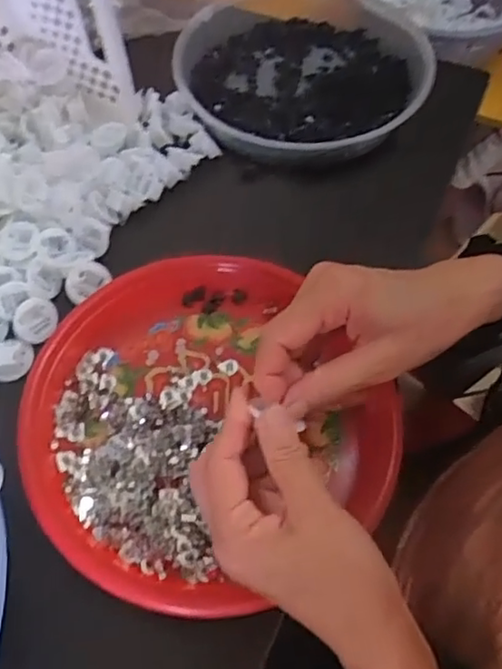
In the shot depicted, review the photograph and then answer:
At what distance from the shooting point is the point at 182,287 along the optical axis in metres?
0.474

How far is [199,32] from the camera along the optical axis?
60.5 cm

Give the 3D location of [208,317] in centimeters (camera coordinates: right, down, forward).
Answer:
(-3.3, -1.3, 47.2)

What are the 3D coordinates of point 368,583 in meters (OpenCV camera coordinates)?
(0.053, 0.113, 0.294)

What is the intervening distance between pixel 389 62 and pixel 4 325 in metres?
0.423

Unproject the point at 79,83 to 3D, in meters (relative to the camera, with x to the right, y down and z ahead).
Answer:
(-0.158, -0.229, 0.564)

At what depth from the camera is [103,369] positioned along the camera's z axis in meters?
0.448

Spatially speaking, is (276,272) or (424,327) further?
(276,272)

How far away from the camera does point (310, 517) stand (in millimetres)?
304

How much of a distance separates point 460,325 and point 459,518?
149mm

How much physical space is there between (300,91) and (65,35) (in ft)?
0.712

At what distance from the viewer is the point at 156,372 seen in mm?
449

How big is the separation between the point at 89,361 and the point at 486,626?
0.977 ft

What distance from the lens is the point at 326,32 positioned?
63.3 cm

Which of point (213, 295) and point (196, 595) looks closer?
point (196, 595)

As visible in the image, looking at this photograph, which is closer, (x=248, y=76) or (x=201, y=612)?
(x=201, y=612)

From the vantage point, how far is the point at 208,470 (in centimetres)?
33.1

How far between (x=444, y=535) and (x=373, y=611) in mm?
167

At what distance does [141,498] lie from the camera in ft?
1.320

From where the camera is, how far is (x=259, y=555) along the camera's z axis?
0.982 feet

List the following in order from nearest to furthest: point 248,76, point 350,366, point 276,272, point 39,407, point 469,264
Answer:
point 350,366 → point 469,264 → point 39,407 → point 276,272 → point 248,76

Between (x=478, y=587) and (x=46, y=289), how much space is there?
14.12 inches

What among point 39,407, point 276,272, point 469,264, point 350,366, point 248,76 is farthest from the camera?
point 248,76
